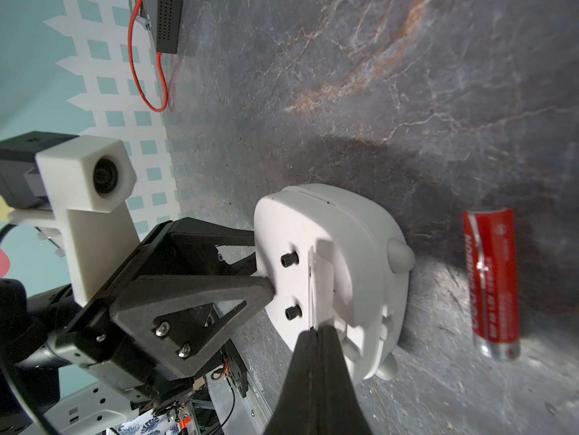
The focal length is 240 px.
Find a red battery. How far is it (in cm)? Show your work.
Location: (489, 227)
Edges: (488, 211), (496, 359)
Apparent span = √((496 − 488)² + (359 − 211)²) = 148 px
Physical span ≈ 4.7 cm
Depth = focal length × physical span / apparent span = 240 × 4.7 / 148 = 7.6 cm
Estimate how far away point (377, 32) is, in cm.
10.5
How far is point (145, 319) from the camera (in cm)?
13.5
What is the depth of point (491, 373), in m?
0.097
